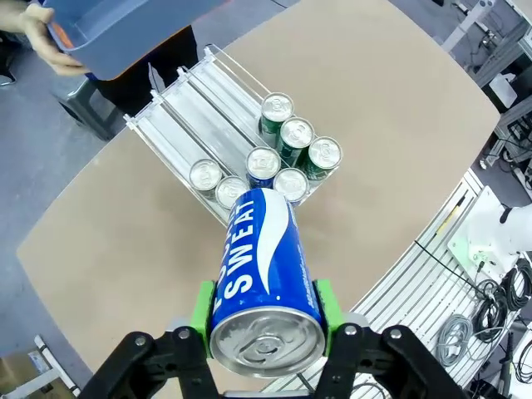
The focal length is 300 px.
Relative to the camera, the blue beverage can near (267, 336) sits at a depth of 113 mm.
Edge to edge, the blue beverage can near (267, 336) spans 43 mm.
